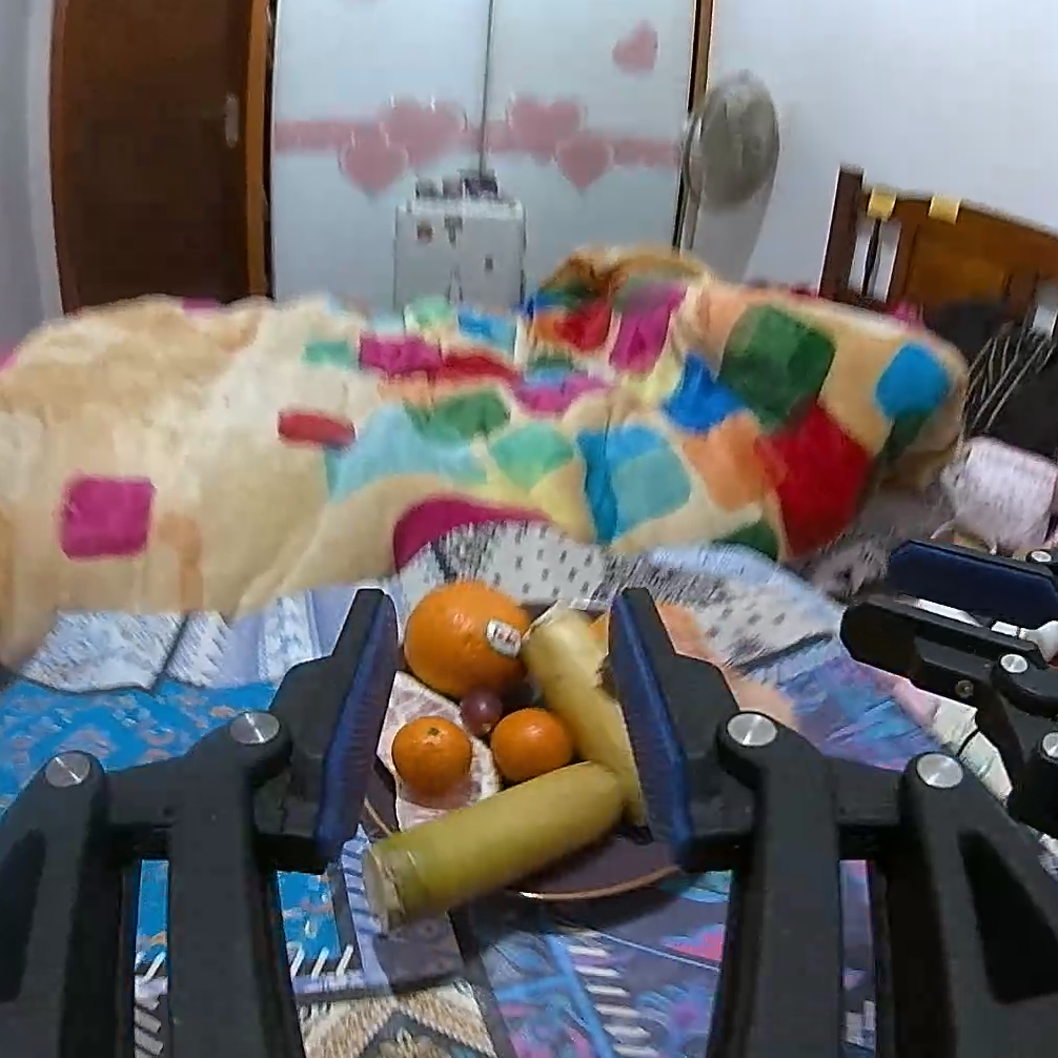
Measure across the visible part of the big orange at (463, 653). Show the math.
Physical size ≈ 6.0 cm
Edge pixels: (459, 700), (470, 580)
Apparent size = √((470 − 459)² + (700 − 580)²) = 121 px
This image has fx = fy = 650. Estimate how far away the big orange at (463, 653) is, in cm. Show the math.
Depth = focal length × physical size ÷ apparent size = 650 × 6.0 ÷ 121 = 32.2 cm
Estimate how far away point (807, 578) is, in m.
0.67
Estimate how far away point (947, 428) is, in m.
0.68
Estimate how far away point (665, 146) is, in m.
2.08
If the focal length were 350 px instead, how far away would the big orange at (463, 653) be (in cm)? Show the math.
Depth = focal length × physical size ÷ apparent size = 350 × 6.0 ÷ 121 = 17.4 cm
